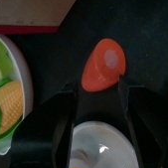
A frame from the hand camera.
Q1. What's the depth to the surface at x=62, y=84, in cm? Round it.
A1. Approximately 20 cm

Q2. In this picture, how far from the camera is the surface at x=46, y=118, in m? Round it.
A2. Approximately 0.09 m

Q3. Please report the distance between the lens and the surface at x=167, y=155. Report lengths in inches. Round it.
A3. Approximately 3 in

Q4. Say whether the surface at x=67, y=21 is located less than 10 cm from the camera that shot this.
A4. No

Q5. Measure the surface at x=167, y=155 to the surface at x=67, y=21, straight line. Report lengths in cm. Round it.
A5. Approximately 15 cm

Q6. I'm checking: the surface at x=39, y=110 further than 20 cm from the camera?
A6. No

